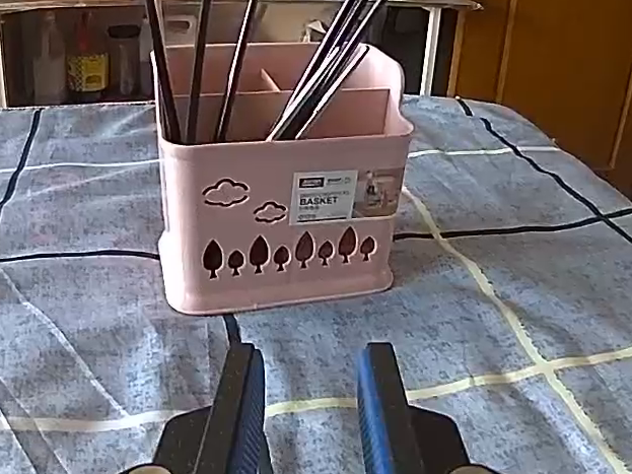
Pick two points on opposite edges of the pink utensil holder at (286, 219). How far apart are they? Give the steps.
True size ≈ 17.2 cm
Edge pixels: (283, 43), (287, 304)
Size in the image = √((287 − 283)² + (304 − 43)²) = 261 px
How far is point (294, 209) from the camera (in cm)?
36.3
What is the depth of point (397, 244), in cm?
45.4
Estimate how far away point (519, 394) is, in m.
0.319
